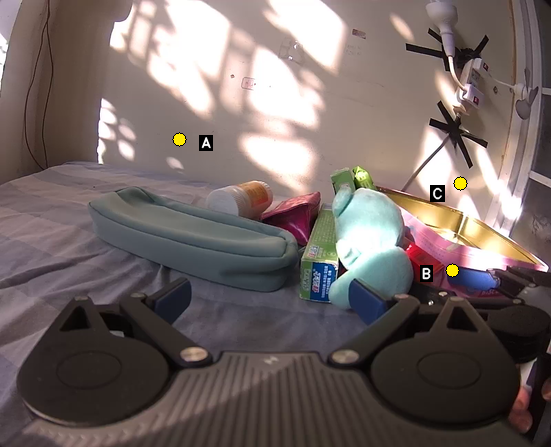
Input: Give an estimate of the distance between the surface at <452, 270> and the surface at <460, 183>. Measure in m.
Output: 0.491 m
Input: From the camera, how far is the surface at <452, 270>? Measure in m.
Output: 0.204 m
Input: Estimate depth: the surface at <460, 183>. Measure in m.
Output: 0.542 m
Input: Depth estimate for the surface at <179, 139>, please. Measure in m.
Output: 0.489 m
